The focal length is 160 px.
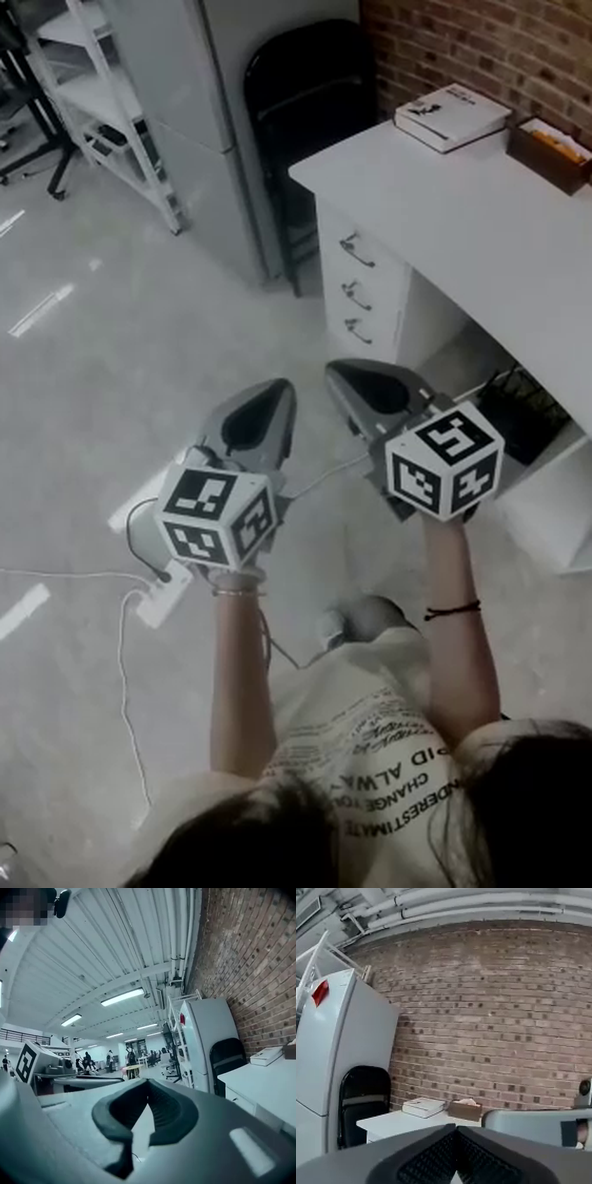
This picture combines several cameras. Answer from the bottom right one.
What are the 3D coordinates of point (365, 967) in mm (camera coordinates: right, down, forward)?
(-930, -814, 1734)

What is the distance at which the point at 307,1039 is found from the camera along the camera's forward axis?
0.886 meters

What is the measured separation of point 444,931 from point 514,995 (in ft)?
3.508

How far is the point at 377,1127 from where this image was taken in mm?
629

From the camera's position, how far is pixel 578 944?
1.094 m

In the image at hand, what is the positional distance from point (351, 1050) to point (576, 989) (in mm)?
1686

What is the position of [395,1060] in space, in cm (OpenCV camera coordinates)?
(-42.5, 20.8, 135.7)

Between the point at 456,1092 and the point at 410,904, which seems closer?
the point at 456,1092

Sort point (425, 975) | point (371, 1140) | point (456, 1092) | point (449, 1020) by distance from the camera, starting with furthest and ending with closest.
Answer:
point (425, 975) > point (449, 1020) > point (456, 1092) > point (371, 1140)

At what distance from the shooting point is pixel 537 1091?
0.939m

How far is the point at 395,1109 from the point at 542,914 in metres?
2.351

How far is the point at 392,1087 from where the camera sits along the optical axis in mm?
1299

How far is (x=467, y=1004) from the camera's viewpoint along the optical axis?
4.177 feet

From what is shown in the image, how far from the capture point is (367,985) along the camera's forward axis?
3.305 feet

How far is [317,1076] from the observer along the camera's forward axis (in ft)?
2.534

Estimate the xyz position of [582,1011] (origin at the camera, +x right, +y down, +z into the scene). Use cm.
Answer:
(103.7, -20.6, 96.3)

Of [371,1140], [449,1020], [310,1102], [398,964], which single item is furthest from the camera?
[398,964]

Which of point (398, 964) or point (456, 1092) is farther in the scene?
point (398, 964)

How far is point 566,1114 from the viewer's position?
95 millimetres

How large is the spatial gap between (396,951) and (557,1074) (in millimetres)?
2004

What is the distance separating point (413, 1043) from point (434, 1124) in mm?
722

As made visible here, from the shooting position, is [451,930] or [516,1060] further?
[451,930]

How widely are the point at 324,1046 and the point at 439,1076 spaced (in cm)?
80.5
